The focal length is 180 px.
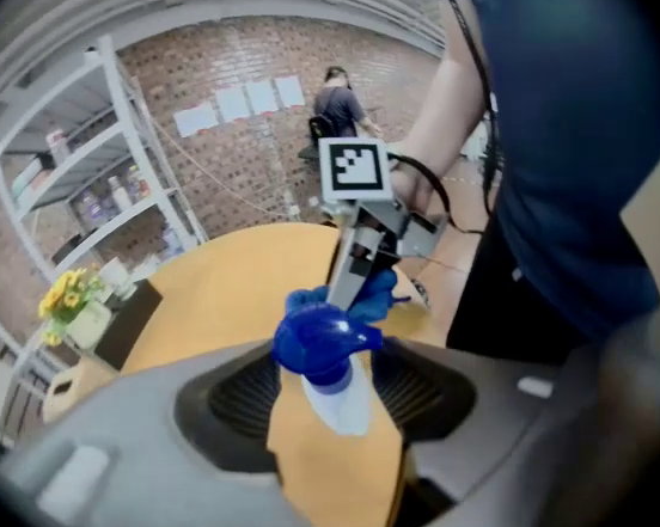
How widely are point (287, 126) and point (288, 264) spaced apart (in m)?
1.577

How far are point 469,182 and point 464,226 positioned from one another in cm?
174.2

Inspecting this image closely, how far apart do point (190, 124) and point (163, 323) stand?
4.801 ft

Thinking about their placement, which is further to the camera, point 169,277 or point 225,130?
point 225,130

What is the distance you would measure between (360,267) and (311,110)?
1.909 m

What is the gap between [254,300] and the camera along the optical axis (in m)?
0.340

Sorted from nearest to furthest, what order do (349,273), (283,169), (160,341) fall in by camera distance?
(349,273)
(160,341)
(283,169)

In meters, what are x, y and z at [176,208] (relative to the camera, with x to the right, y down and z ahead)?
(-1.203, -0.417, 1.098)

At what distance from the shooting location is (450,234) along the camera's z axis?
5.719 ft

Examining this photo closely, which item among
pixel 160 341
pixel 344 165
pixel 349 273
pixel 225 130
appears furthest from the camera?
pixel 225 130

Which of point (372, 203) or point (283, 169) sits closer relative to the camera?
point (372, 203)

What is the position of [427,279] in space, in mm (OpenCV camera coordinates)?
(802, 135, 1399)

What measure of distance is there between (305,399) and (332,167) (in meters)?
0.261

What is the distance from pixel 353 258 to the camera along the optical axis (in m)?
0.179

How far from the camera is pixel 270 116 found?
1221mm

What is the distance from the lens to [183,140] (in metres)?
0.926

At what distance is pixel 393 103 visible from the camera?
1.988 meters

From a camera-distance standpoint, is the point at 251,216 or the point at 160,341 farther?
the point at 251,216

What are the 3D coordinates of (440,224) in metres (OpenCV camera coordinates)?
(0.116, -0.040, 0.171)

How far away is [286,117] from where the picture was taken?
51.03 inches

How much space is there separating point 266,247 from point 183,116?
140.8 cm

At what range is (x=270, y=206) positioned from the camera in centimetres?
158.2

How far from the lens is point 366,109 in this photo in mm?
1785
